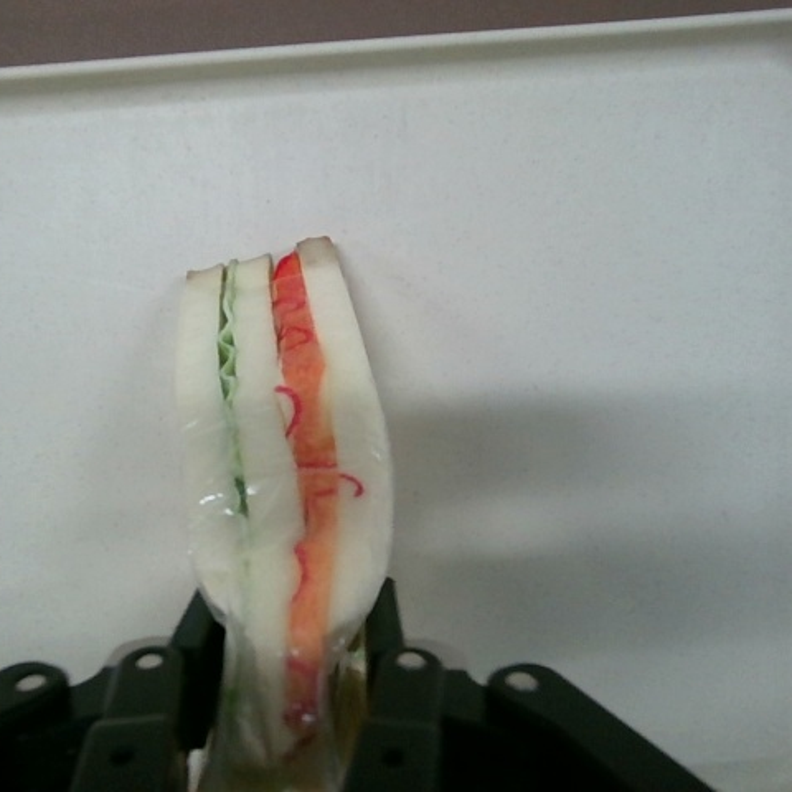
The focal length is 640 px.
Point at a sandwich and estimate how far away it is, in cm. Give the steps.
Position in the image: (286, 479)
Edges: (190, 523), (394, 510)
Apparent span = √((394 - 190)² + (523 - 510)²) = 204 px
True span ≈ 4.5 cm
Distance from the camera = focal length · true span / apparent span = 640 · 4.5 / 204 = 14.1 cm
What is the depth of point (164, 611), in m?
0.215
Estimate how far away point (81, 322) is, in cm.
20.2
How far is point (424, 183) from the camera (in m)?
0.200
